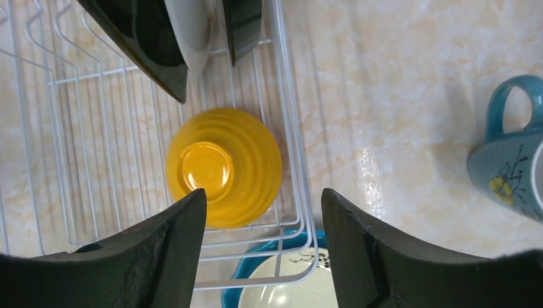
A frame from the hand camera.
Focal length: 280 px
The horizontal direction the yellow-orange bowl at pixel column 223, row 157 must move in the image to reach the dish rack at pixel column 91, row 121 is left.
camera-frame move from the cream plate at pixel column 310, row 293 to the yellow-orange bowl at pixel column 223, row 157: 8.3 cm left, 14.5 cm up and 5.3 cm back
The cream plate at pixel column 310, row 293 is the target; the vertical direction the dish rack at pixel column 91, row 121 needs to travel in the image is down.
